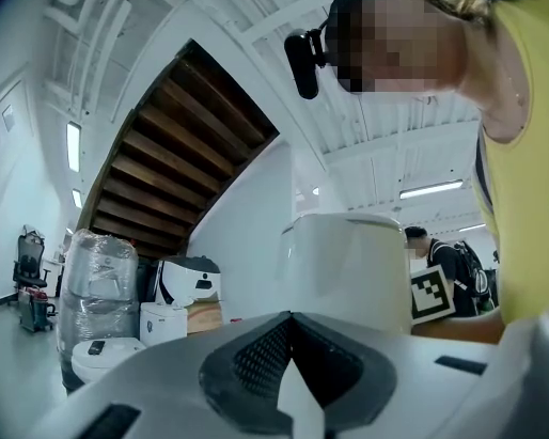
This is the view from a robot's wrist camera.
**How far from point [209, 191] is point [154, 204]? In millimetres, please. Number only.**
690

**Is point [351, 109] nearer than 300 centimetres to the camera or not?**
Yes

